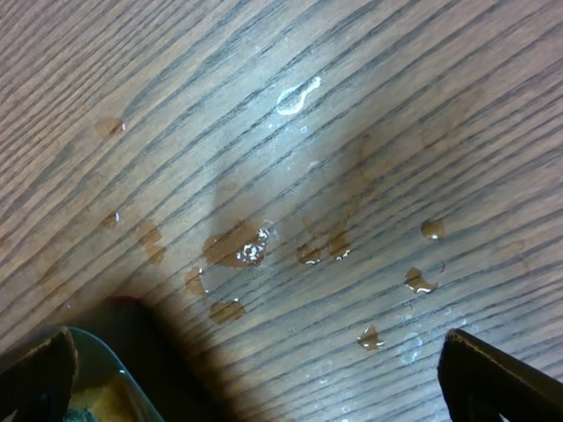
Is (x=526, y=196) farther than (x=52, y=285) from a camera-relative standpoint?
No

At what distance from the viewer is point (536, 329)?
16.8 centimetres

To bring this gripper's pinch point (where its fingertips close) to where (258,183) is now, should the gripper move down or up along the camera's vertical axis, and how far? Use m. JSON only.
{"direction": "up", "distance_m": 0.047}

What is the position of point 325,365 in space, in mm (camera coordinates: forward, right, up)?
(183, 21, -74)

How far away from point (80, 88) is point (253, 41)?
83 mm

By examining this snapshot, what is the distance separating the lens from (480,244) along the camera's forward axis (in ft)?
0.536

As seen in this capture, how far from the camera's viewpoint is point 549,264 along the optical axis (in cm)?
16.2

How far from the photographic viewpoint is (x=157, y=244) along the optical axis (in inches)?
7.10

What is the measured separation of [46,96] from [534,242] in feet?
0.735

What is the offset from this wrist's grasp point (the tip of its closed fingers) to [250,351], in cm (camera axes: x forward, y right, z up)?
(9.2, -0.9, -3.5)

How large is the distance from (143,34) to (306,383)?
178mm

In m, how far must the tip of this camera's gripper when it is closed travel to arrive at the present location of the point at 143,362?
0.086

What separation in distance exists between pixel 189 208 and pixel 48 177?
7.4cm

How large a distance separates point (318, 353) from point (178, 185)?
103 mm

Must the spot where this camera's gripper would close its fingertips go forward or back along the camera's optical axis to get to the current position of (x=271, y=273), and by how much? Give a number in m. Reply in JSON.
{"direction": "forward", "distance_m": 0.082}

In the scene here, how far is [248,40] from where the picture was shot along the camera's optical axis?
156 mm

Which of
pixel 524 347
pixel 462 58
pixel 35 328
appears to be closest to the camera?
pixel 462 58

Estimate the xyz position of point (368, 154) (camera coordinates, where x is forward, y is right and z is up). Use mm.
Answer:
(161, 36, 24)

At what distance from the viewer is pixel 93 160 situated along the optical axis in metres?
0.175

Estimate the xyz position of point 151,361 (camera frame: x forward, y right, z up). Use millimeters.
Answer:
(163, -57, -66)

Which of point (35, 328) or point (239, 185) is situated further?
point (35, 328)

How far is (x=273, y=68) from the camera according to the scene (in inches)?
6.20

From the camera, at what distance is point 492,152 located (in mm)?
155

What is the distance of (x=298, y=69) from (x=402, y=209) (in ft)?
0.238

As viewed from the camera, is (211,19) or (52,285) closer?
(211,19)

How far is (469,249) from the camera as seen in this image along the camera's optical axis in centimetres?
16.4

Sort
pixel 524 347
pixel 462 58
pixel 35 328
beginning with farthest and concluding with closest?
1. pixel 35 328
2. pixel 524 347
3. pixel 462 58
